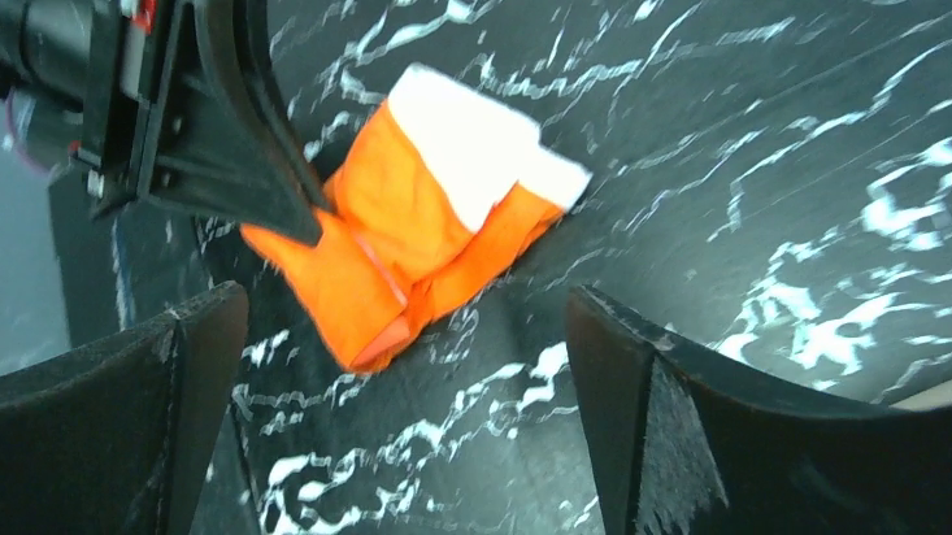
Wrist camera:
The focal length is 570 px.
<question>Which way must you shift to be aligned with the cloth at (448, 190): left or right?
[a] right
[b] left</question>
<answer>a</answer>
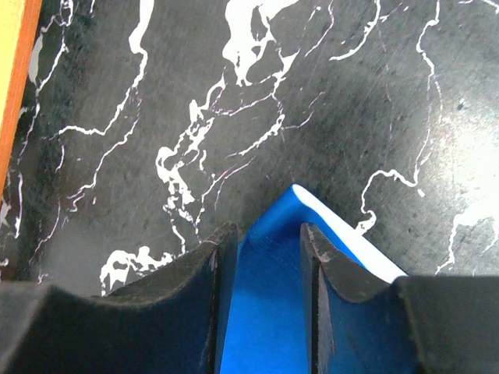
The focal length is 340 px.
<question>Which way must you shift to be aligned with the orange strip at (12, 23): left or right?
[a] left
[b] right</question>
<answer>a</answer>
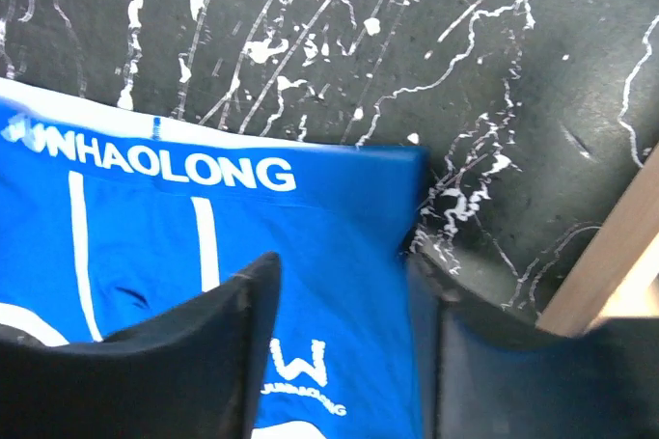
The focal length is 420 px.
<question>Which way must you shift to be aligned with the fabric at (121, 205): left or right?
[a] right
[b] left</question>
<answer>b</answer>
